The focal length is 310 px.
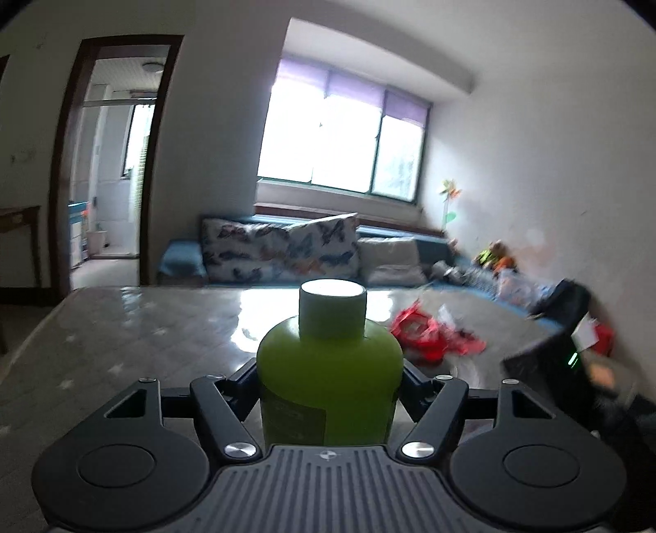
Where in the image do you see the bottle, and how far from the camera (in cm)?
[330,369], 10.3 cm

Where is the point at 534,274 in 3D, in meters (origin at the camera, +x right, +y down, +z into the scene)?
(1.712, -0.114, 2.155)

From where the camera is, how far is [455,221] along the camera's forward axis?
296.2 centimetres

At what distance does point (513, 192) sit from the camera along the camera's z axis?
231.0 centimetres

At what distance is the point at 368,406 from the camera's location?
105 millimetres

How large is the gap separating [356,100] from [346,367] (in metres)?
3.528

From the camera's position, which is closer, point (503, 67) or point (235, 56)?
point (235, 56)

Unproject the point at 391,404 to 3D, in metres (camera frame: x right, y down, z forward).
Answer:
(0.024, 0.046, 0.114)

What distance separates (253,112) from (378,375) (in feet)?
7.541

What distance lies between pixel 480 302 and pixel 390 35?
2.749m

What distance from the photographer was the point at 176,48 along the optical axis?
1475 mm

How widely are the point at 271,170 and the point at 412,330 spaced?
8.844ft

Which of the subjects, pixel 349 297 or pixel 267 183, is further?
pixel 267 183

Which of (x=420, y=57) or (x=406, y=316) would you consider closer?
(x=406, y=316)

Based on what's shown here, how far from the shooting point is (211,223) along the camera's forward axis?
1871 mm

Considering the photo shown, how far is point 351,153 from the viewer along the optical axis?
3.102 m

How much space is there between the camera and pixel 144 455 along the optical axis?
0.051 metres

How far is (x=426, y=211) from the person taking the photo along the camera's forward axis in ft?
11.076
